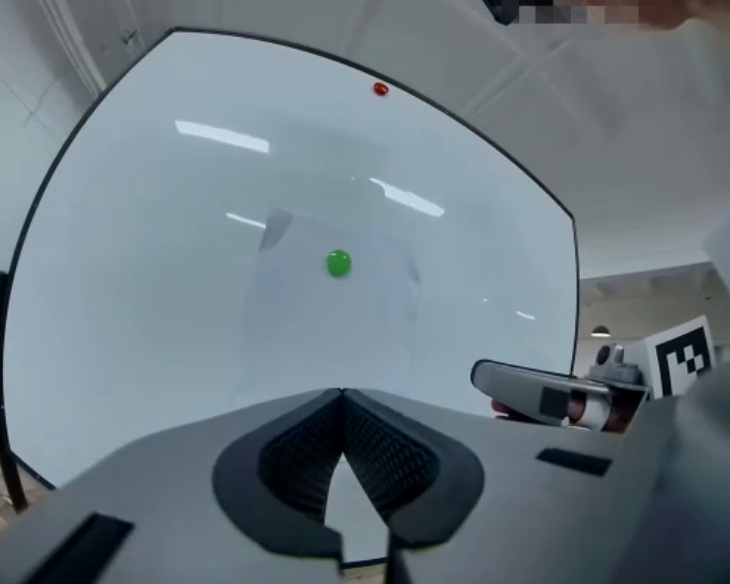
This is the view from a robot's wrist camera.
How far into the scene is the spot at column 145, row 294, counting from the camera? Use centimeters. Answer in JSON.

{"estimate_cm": 18}

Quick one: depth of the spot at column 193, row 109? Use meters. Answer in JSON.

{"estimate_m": 0.20}

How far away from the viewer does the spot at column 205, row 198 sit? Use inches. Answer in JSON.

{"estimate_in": 8}

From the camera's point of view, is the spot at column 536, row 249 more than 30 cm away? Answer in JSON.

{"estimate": true}

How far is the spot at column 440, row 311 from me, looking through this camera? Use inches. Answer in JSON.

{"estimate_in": 13}

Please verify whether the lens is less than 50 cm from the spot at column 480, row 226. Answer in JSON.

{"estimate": true}

